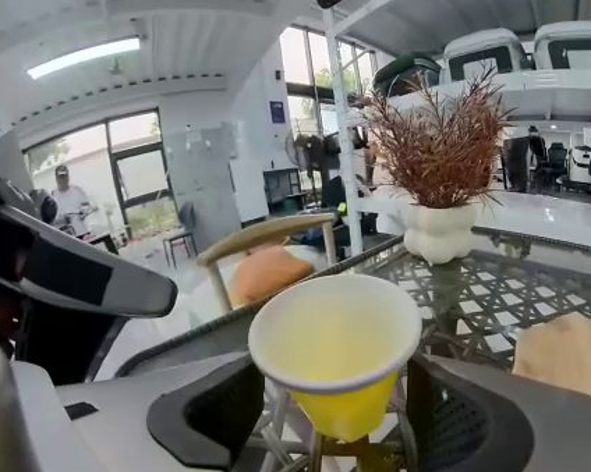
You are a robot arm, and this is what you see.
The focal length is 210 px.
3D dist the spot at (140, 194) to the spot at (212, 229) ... 145 centimetres.
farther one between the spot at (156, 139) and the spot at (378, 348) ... The spot at (156, 139).
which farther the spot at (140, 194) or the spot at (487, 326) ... The spot at (140, 194).
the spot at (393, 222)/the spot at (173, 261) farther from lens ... The spot at (173, 261).
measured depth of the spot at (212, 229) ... 343 centimetres.
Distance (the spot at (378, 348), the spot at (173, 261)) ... 360 centimetres.
